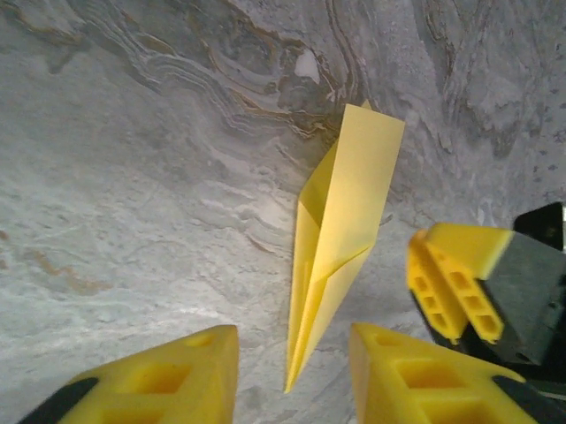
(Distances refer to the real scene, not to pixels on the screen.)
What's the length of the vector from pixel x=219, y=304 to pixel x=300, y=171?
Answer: about 3.7 inches
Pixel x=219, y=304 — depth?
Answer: about 7.6 inches
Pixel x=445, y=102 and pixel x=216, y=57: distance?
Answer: about 10.2 inches
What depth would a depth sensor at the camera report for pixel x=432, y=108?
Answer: about 12.8 inches
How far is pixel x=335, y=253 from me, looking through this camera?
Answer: about 9.3 inches
